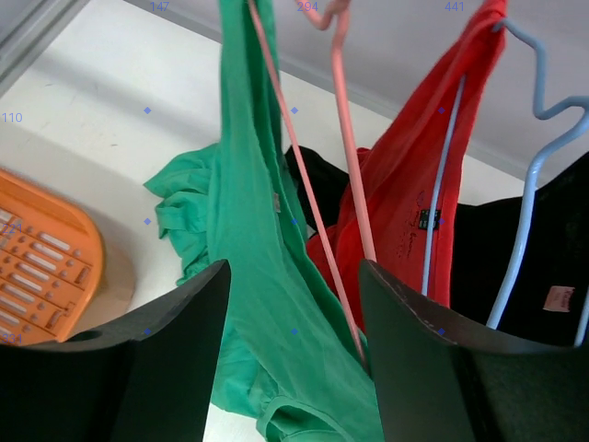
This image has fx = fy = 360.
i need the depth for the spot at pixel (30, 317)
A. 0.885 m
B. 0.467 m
B

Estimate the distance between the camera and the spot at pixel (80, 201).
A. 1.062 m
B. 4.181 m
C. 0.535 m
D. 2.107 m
C

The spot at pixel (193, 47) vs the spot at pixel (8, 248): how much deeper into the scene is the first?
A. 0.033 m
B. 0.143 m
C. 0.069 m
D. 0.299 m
B

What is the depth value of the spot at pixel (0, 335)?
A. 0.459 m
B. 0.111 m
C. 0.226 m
A

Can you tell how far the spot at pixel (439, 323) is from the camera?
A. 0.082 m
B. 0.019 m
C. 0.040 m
A

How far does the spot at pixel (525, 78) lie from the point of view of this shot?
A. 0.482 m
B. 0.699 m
A

